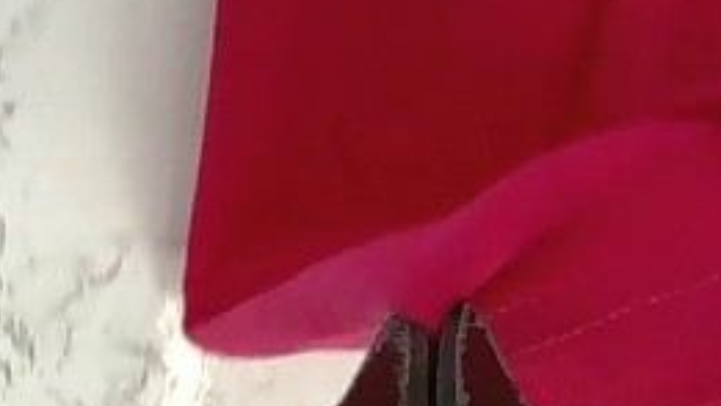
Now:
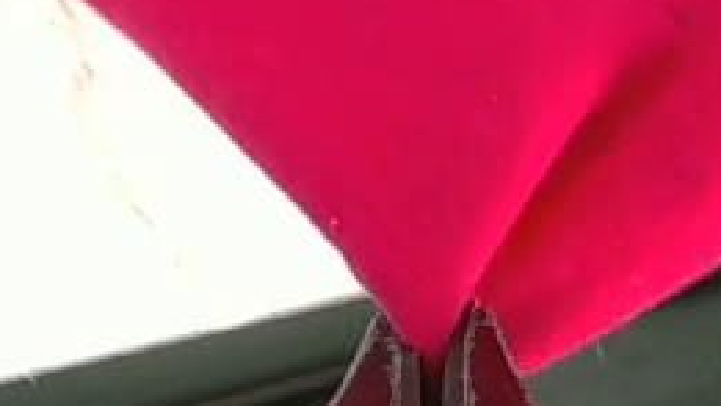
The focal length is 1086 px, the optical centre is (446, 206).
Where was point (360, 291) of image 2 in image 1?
out of view
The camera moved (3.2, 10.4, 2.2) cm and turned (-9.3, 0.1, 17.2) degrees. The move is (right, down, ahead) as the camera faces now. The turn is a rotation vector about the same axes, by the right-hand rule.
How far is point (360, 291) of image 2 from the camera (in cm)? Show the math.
In image 1: out of view, so can't triangulate
Estimated depth ≈ 35.7 cm
